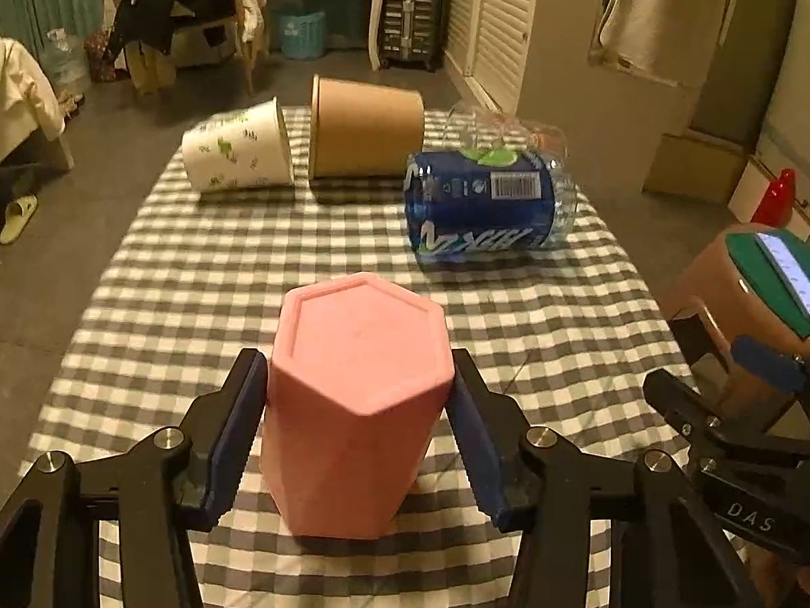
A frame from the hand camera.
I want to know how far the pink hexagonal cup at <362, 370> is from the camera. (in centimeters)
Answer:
around 10.4 cm
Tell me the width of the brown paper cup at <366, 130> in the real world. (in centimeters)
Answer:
around 8.6 cm
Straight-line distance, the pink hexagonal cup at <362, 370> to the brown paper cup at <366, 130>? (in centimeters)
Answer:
around 23.8 cm
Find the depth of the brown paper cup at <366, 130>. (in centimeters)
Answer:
around 30.7 cm
